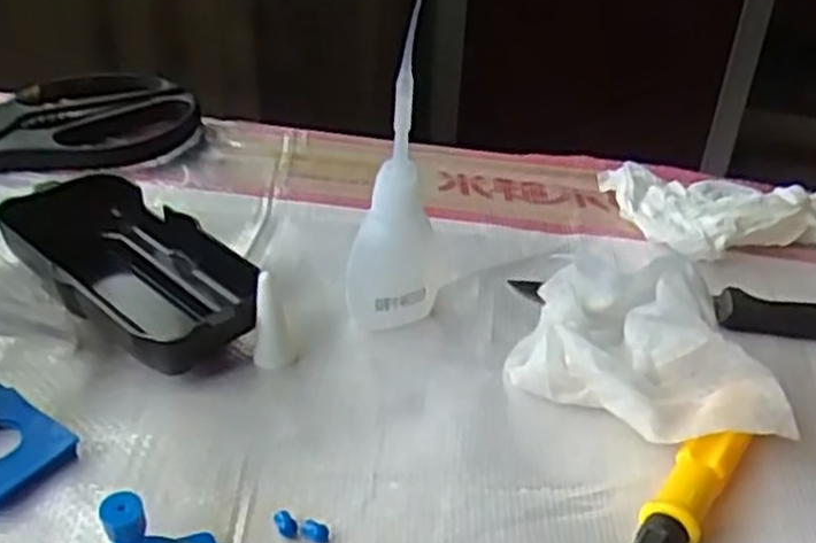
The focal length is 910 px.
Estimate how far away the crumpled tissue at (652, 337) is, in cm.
31.0
